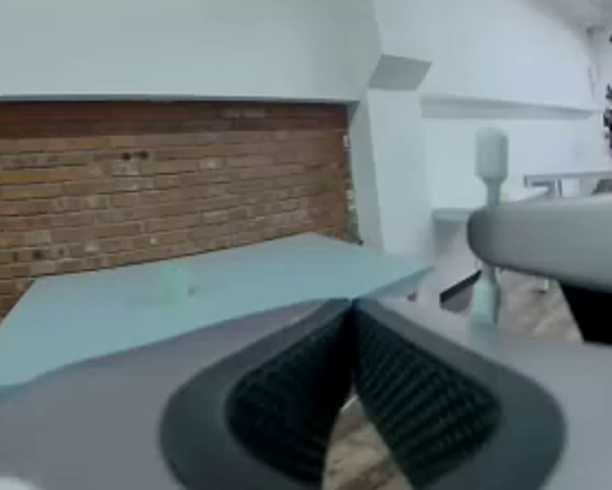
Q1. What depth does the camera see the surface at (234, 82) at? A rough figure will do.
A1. 123 cm.

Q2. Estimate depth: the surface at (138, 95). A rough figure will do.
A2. 108 cm.

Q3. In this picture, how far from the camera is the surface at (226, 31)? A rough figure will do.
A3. 116 cm.

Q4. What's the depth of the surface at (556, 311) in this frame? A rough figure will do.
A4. 200 cm.

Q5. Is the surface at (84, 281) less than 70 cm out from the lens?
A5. No.

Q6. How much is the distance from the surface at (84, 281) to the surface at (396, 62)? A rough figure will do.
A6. 164 cm.

